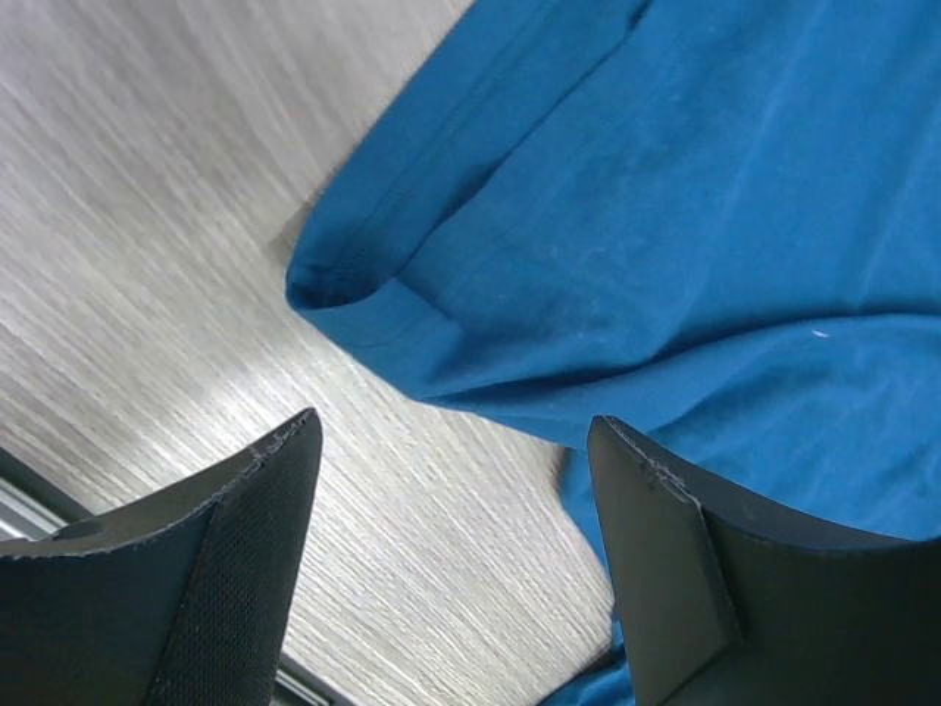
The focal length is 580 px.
Q1. how far do I still have to push forward to be even with the blue cloth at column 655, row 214
A1. 4.9 inches

Q2. Measure the sideways offset of the blue cloth from the jaws.
A2. 3.3 inches right

